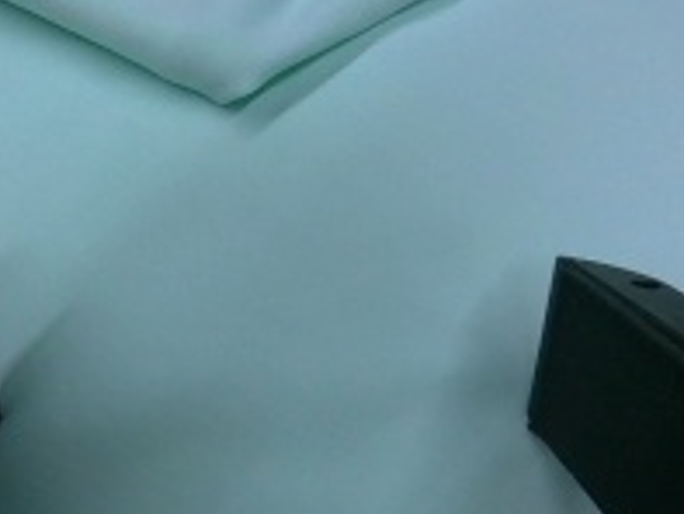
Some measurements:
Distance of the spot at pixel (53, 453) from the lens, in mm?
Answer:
Around 83 mm.
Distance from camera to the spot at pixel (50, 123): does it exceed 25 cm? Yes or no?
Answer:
no
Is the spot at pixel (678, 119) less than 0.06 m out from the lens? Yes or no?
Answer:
no
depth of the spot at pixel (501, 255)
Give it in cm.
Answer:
It's about 10.8 cm away.
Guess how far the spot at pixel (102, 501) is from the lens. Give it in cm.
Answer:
Roughly 8.2 cm from the viewpoint.
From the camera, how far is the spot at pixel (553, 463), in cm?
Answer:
The depth is 9.5 cm.
